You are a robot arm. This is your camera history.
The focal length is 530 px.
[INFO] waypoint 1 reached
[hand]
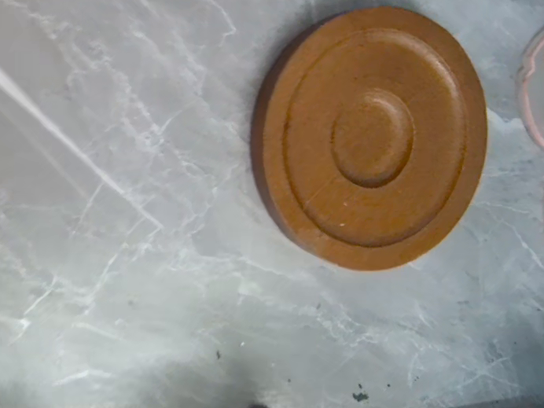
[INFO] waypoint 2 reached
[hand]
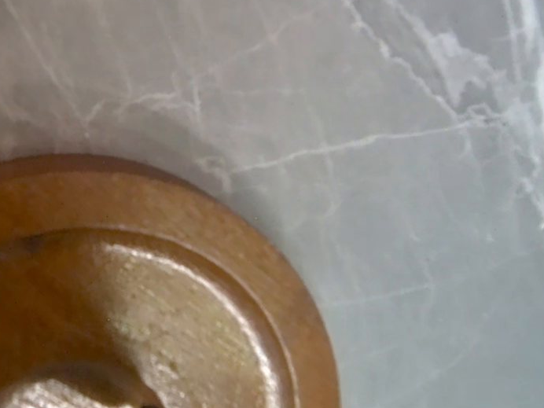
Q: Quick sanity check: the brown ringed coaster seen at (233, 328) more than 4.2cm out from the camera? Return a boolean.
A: true
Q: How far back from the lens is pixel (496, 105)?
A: It's roughly 13.6cm from the lens.
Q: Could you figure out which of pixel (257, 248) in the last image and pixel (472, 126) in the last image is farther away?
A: Pixel (472, 126) in the last image.
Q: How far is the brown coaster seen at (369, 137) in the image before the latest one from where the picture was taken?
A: Somewhere near 27.0cm.
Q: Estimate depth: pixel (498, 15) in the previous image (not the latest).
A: It's roughly 29.9cm from the lens.
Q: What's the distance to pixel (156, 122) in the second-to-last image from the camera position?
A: It's roughly 22.4cm from the lens.
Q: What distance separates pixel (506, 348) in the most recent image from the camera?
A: Estimated at 15.8cm.
